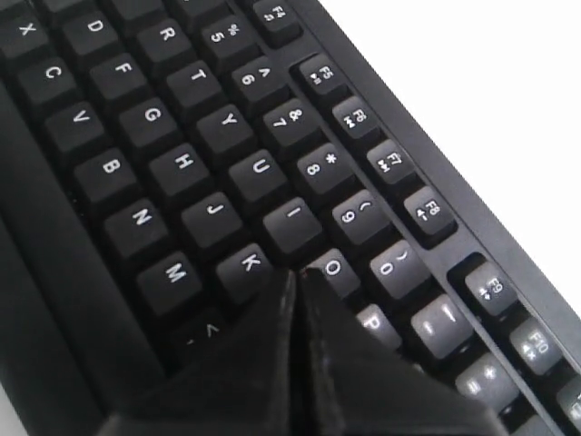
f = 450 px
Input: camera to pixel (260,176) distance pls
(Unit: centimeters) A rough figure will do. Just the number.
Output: 14
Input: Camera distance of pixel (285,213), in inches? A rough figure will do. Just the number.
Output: 5
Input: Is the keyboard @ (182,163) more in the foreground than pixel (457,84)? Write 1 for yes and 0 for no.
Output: 1
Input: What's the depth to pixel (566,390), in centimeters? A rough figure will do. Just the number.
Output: 13
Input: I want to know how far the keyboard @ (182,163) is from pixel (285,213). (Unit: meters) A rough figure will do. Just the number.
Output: 0.04
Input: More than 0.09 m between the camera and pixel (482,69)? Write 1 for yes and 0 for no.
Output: 1
